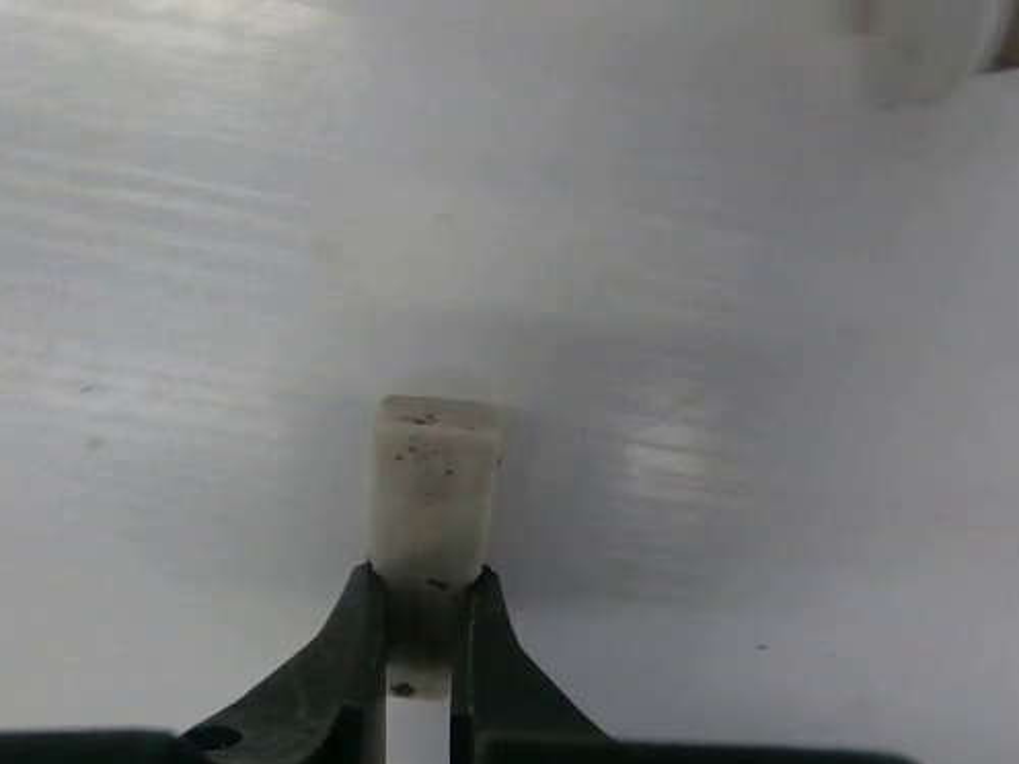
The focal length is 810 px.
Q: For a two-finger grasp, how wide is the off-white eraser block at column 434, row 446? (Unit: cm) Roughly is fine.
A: 2cm
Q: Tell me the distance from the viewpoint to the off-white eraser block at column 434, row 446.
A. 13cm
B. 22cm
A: A
